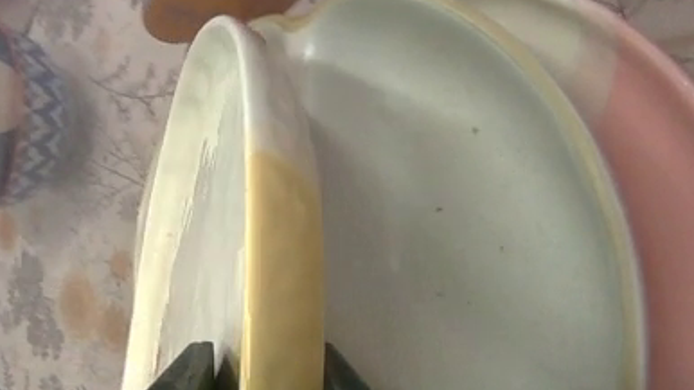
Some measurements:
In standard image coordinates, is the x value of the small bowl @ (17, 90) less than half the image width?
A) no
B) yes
B
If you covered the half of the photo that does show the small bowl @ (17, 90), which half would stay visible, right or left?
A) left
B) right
B
